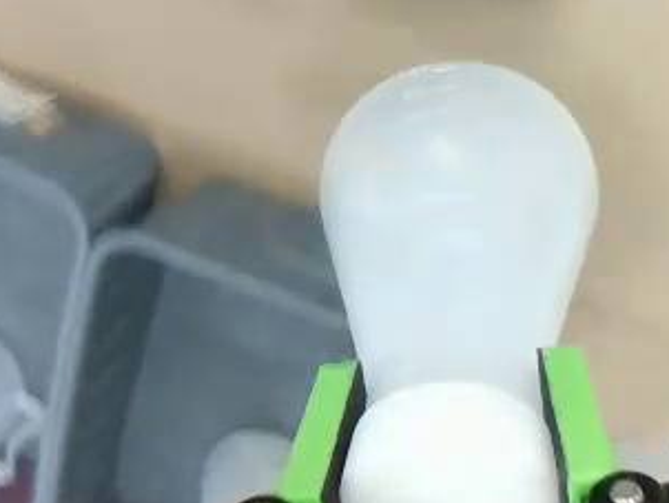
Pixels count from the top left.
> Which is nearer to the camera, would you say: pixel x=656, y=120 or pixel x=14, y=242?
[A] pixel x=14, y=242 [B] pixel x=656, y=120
B
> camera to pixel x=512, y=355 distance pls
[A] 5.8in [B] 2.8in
A
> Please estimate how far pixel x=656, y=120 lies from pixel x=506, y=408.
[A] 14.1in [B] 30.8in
A
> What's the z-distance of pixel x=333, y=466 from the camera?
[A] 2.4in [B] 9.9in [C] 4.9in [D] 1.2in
C
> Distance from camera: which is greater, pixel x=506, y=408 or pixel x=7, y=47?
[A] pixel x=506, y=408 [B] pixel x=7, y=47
B
